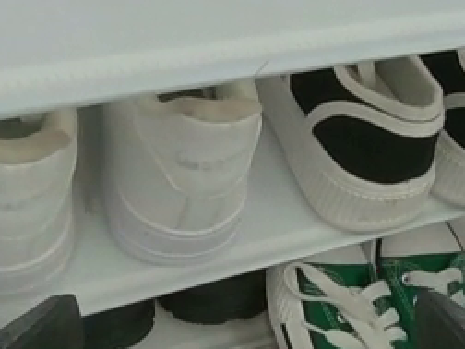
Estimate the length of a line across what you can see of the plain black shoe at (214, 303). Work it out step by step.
True size ≈ 6.6 cm
Edge pixels: (174, 315), (265, 290)
Apparent size = √((265 - 174)² + (315 - 290)²) = 94 px
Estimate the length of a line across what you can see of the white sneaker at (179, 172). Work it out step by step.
True size ≈ 6.6 cm
Edge pixels: (106, 172), (248, 172)
Apparent size = 248 - 106 = 142 px
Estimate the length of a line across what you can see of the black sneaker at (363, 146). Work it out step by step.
True size ≈ 8.4 cm
Edge pixels: (287, 160), (438, 134)
Apparent size = √((438 - 287)² + (160 - 134)²) = 153 px
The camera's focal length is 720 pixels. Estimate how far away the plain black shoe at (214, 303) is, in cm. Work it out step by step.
Depth = focal length · true size / apparent size = 720 · 6.6 / 94 = 50.6 cm
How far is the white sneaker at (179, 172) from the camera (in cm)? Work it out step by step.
Depth = focal length · true size / apparent size = 720 · 6.6 / 142 = 33.5 cm
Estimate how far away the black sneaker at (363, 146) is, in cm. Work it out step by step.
Depth = focal length · true size / apparent size = 720 · 8.4 / 153 = 39.5 cm
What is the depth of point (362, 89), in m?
0.368
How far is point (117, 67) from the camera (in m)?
0.219
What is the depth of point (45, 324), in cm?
12.3
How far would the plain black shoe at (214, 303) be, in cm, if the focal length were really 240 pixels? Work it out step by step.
Depth = focal length · true size / apparent size = 240 · 6.6 / 94 = 16.9 cm
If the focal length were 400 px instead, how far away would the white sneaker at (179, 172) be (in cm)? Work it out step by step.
Depth = focal length · true size / apparent size = 400 · 6.6 / 142 = 18.6 cm
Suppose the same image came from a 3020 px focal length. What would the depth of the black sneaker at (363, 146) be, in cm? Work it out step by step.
Depth = focal length · true size / apparent size = 3020 · 8.4 / 153 = 165.8 cm
